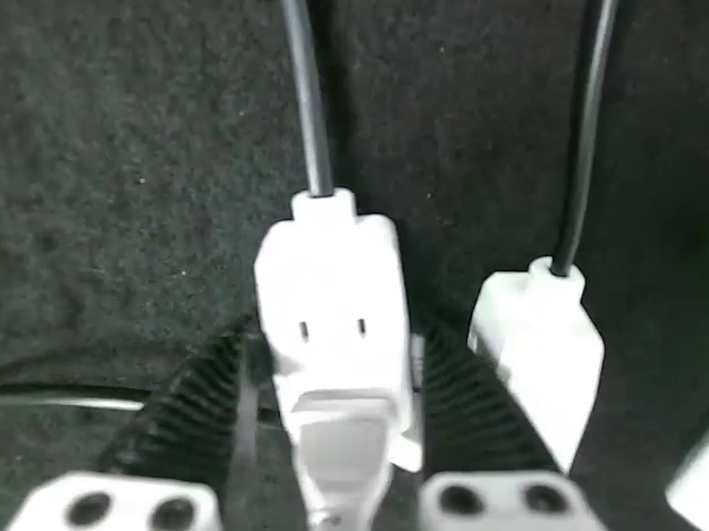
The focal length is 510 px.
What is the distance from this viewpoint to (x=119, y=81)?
101mm

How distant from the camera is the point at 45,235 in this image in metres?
0.120

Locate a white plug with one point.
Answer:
(342, 441)

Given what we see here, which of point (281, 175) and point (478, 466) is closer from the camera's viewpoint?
point (478, 466)

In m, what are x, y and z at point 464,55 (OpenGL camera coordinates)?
(0.020, 0.039, -0.096)

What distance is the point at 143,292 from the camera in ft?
0.418

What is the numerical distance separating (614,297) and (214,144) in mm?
98

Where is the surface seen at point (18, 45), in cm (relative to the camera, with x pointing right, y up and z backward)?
(-6.5, 4.3, -9.8)

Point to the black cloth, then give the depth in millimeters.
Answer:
(92, 163), 110 millimeters

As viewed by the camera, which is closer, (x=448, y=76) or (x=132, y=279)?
(x=448, y=76)

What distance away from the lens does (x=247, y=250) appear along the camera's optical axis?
4.73 inches

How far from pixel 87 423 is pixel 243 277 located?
7.3 centimetres

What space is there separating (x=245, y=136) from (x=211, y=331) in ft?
0.175

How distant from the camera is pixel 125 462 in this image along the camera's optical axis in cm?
8.3

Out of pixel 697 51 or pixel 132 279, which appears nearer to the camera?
pixel 697 51

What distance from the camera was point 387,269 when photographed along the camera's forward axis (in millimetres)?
102

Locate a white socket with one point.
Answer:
[329, 283]

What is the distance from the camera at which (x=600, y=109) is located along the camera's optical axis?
0.102 metres

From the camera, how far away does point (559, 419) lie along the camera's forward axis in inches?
4.23
